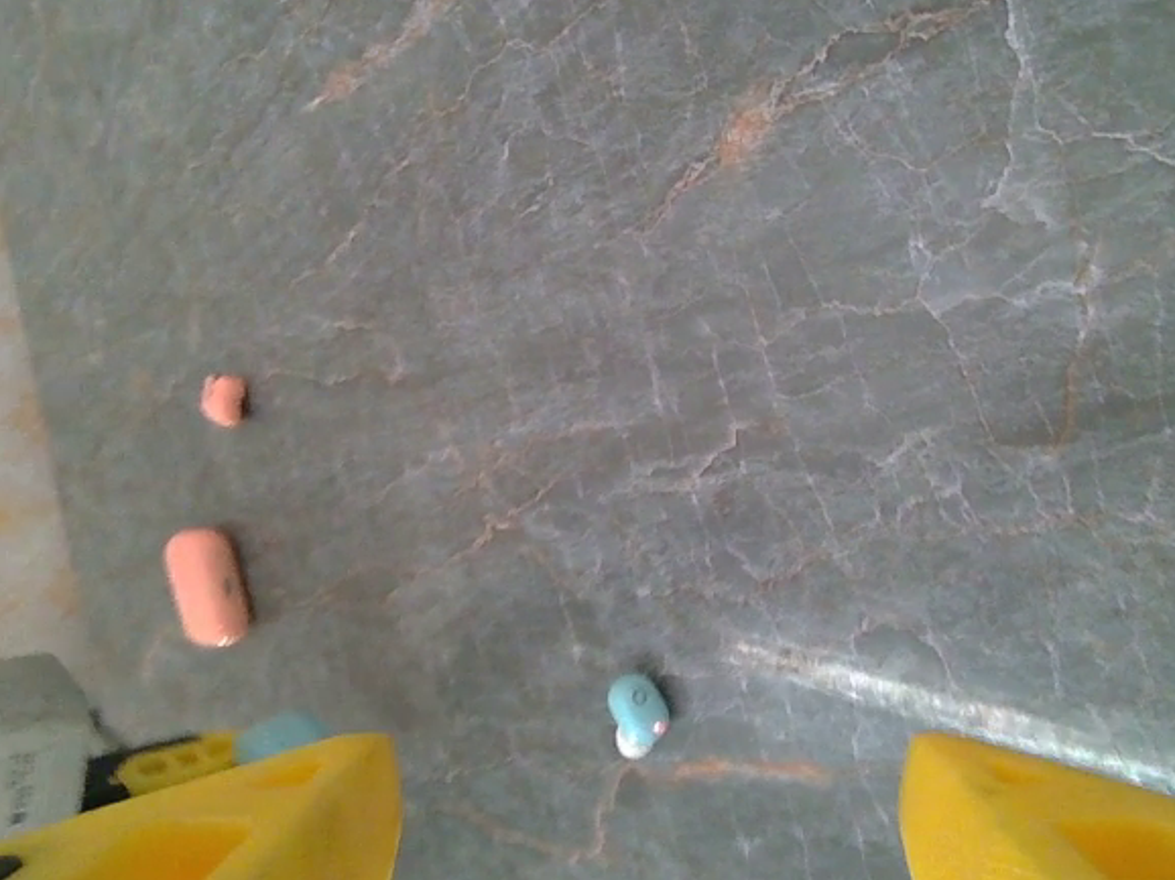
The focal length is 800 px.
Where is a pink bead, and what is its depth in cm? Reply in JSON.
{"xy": [224, 399], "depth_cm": 35.2}
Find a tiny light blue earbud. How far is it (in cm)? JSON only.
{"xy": [637, 714], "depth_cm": 23.6}
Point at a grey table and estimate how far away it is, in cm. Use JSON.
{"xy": [903, 295], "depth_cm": 17.7}
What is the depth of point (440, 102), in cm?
24.9
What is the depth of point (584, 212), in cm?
22.5
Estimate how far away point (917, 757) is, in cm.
8.8
